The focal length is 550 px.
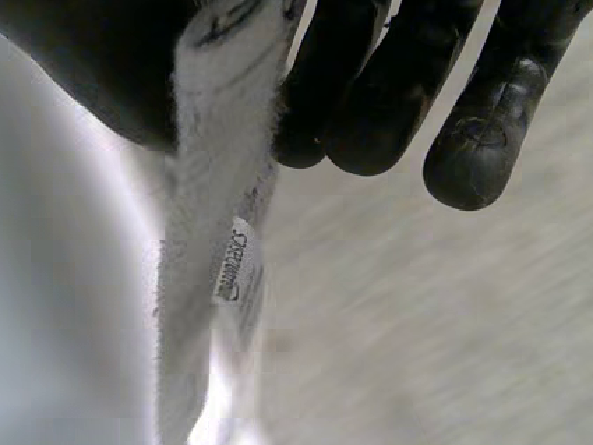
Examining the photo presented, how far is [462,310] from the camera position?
1.786ft

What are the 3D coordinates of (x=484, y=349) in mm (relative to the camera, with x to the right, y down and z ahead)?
(182, 123, 534)

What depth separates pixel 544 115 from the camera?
531mm

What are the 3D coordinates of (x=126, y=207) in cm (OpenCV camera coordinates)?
(-20.0, -1.8, 64.5)

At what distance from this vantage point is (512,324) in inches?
20.72

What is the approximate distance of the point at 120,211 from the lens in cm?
62.9

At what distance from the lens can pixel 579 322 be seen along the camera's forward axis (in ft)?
1.659

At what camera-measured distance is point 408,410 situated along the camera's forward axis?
55.5cm

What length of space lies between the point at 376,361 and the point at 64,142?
41.7cm

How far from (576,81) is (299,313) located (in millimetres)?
364

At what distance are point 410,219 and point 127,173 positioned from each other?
1.167ft

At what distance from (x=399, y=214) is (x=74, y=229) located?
1.095ft

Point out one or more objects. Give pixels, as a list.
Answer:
- small label (236, 267)

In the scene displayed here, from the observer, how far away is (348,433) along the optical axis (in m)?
0.575

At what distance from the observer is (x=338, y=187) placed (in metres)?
0.603
